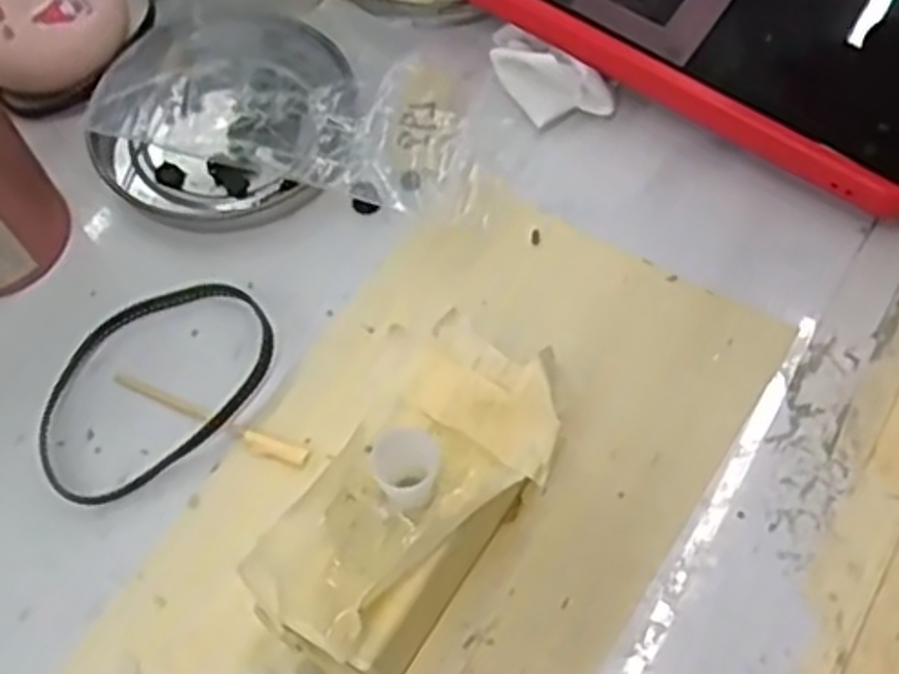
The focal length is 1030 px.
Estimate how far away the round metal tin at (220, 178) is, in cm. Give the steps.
Opposite edges: (102, 77), (352, 75)
True size across the view: about 7.6 cm
Size in pixels = sqrt((352 - 102)^2 + (77 - 75)^2) = 250 px
Distance = focal length * true size / size in pixels = 1030 * 7.6 / 250 = 31.3 cm
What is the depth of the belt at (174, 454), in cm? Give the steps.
Opposite edges: (42, 471), (261, 306)
True size across the view: about 7.4 cm
Size in pixels = sqrt((261 - 42)^2 + (471 - 306)^2) = 274 px
Distance = focal length * true size / size in pixels = 1030 * 7.4 / 274 = 27.8 cm
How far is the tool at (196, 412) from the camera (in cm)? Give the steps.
Opposite edges: (116, 382), (308, 460)
True size across the view: about 5.5 cm
Size in pixels = sqrt((308 - 116)^2 + (460 - 382)^2) = 207 px
Distance = focal length * true size / size in pixels = 1030 * 5.5 / 207 = 27.4 cm
